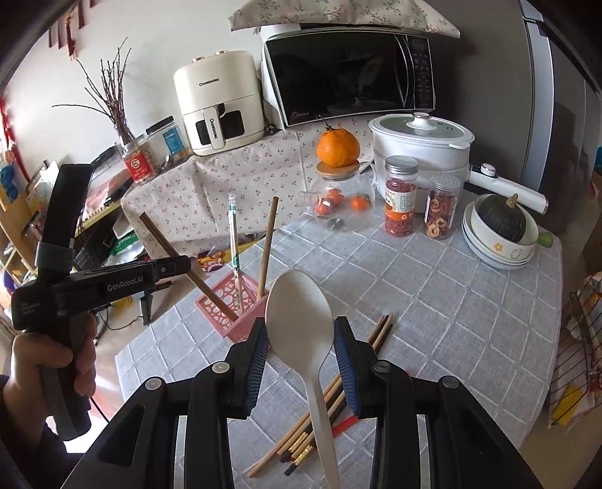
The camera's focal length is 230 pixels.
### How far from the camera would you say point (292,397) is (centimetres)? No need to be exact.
About 27 centimetres.

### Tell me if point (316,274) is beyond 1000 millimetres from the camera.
No

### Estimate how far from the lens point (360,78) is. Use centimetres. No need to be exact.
Approximately 43 centimetres.

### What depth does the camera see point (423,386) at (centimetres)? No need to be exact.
7 centimetres, roughly.

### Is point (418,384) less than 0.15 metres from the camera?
Yes

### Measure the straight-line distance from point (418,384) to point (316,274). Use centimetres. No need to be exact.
It's about 33 centimetres.

